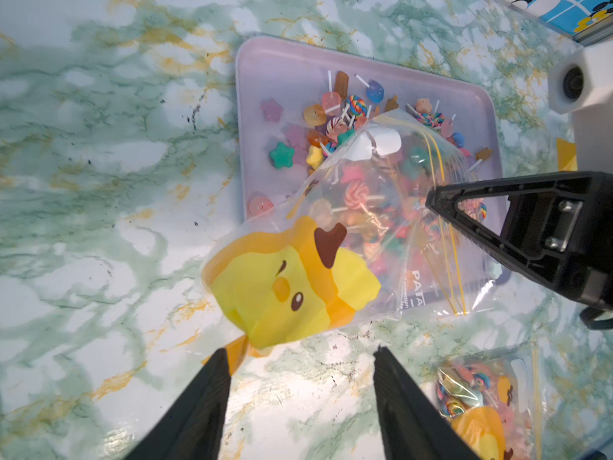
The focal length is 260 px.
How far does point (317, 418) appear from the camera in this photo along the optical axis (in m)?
0.26

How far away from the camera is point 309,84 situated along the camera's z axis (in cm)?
27.3

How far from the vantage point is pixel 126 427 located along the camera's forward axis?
19.9cm

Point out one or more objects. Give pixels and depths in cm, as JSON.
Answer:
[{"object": "lilac plastic tray", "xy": [276, 63], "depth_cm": 25.8}]

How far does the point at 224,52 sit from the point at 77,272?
218 mm

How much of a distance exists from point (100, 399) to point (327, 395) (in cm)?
19.4

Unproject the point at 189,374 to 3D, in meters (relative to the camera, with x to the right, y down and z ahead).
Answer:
(-0.098, 0.113, 0.217)

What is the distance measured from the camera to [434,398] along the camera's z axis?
1.063 feet

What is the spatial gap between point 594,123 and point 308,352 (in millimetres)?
271

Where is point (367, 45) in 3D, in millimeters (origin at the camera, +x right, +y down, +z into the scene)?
(76, -216, 314)

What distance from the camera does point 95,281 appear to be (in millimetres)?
193

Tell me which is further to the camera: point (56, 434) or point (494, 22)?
point (494, 22)

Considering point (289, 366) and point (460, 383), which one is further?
point (460, 383)

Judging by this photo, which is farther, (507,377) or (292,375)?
(507,377)

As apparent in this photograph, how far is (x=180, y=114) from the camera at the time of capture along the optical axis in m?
0.22

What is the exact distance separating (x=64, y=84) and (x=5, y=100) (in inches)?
1.46

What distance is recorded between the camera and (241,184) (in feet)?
0.77

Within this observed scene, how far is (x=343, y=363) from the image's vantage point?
27.7 cm
